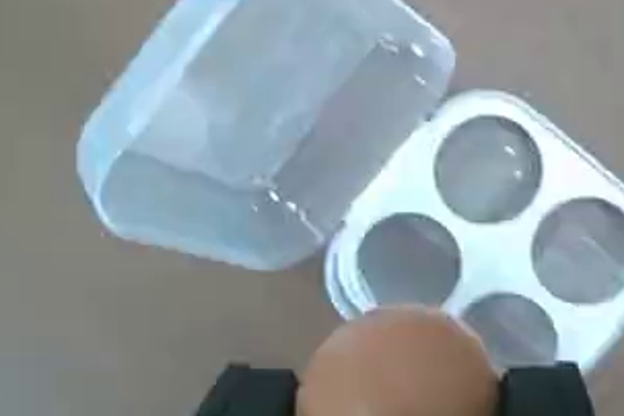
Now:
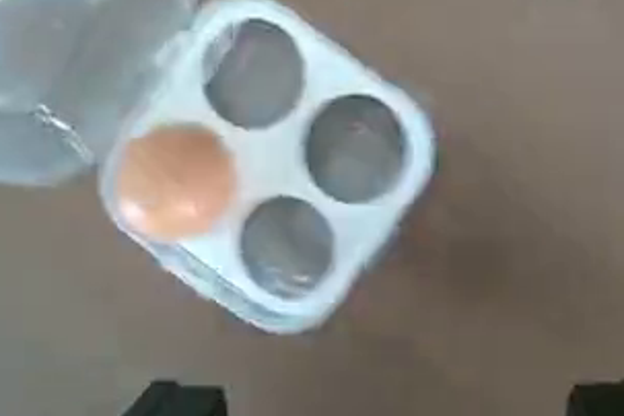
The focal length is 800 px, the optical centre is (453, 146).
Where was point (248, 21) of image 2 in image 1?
[488, 118]
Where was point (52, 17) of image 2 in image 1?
[299, 99]
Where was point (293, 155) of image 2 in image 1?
[521, 253]
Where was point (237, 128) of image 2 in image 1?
[466, 221]
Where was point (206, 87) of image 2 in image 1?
[439, 178]
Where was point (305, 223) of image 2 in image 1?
[528, 321]
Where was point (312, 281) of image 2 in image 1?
hidden
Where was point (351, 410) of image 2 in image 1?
out of view
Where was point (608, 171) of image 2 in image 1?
out of view
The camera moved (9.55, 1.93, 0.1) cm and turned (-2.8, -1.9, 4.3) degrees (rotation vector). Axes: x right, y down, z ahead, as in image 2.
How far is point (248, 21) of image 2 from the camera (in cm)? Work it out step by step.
Match in image 1: (488, 118)
Lens distortion: small
Corrected for the turn = (488, 118) rotated by (2.8, 1.9, -4.3) degrees = (511, 75)
Disparity in x = 511 - 248 = 263 px
Pixels from centre = 511 - 453 = 58 px
Depth = (focal length × move right - pixels from centre × move ahead) / disparity = (800 × 9.55 - 58 × 0.1) / 263 = (7640 - 5.8) / 263 = 7634.2 / 263 = 29.0 cm
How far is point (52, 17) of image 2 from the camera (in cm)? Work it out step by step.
Match in image 1: (299, 99)
Lens distortion: small
Corrected for the turn = (299, 99) rotated by (2.8, 1.9, -4.3) degrees = (321, 71)
Disparity in x = 321 - 52 = 269 px
Pixels from centre = 321 - 453 = -132 px
Depth = (focal length × move right - pixels from centre × move ahead) / disparity = (800 × 9.55 - (-132) × 0.1) / 269 = (7640 - (-13.2)) / 269 = 7653.2 / 269 = 28.5 cm
